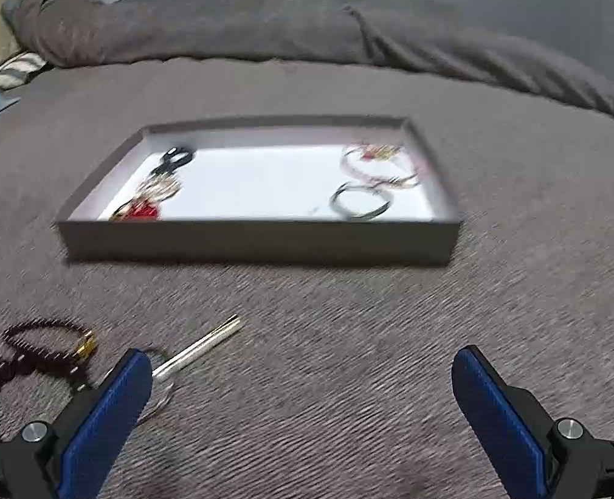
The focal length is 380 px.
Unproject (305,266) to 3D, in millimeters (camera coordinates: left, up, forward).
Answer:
(1, -11, 243)

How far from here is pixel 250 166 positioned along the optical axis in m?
0.358

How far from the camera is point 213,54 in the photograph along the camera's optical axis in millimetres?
737

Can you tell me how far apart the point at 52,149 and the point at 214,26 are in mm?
508

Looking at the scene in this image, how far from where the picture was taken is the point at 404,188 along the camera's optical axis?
320mm

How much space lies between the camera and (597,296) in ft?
0.700

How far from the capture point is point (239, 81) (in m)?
0.601

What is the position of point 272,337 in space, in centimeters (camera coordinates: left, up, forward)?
(1.9, -4.8, 19.9)

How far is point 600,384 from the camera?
16.0 cm

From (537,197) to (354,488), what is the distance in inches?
12.48

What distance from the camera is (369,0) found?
1017 mm

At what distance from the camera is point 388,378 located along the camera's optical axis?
0.176m

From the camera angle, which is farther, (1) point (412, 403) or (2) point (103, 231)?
(2) point (103, 231)

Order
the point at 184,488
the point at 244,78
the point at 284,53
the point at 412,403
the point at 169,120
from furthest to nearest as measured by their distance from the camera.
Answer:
the point at 284,53 → the point at 244,78 → the point at 169,120 → the point at 412,403 → the point at 184,488

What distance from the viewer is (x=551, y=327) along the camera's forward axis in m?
0.194

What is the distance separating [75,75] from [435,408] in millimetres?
1022

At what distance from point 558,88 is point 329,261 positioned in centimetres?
73.8

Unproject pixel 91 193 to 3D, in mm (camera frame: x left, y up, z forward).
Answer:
(189, 49, 287)

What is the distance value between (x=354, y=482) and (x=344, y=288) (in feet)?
0.390

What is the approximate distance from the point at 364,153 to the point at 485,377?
0.309 meters

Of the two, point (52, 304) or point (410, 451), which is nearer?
point (410, 451)

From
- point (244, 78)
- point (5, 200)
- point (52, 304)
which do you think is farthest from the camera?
point (244, 78)

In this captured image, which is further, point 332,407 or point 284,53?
point 284,53
